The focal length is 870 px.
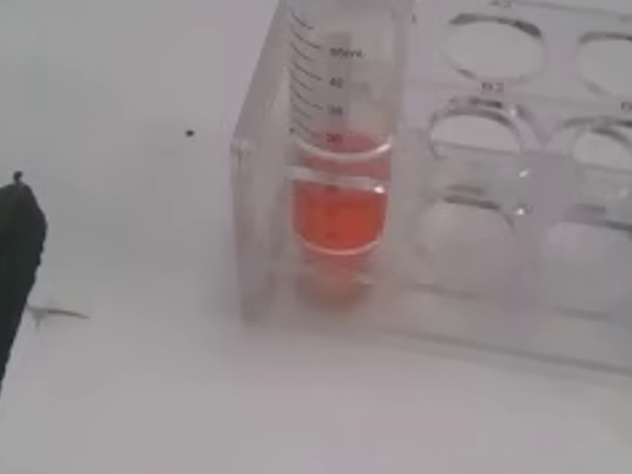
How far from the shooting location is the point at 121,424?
0.801 ft

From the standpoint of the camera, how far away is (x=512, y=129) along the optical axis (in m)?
0.241

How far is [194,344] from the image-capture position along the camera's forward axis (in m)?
0.261

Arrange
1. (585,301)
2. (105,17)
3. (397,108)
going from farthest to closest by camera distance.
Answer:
(105,17) → (585,301) → (397,108)

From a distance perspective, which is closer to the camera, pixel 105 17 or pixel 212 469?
pixel 212 469

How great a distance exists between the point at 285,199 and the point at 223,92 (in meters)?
0.098

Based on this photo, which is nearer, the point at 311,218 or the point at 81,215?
the point at 311,218

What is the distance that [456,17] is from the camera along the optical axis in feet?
0.841

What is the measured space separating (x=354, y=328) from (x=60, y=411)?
9.0 cm

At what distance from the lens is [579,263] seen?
27.9 centimetres

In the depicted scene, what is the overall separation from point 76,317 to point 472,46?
0.143 meters

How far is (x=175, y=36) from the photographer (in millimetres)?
345

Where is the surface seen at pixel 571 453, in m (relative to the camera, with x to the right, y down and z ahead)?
(0.072, 0.061, 0.243)

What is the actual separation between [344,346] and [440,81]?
83mm

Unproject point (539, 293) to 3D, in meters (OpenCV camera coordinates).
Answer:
(0.070, 0.018, 0.273)

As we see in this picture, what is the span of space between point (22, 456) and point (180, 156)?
118 mm

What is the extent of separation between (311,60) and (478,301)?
0.324 feet

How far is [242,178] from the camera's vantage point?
0.737 ft

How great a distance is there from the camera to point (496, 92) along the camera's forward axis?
0.792ft

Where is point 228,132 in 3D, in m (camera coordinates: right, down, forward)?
(-0.032, -0.038, 0.317)

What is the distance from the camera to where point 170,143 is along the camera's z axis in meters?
0.310

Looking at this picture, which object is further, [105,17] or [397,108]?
[105,17]

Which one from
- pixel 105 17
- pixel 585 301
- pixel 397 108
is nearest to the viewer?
pixel 397 108
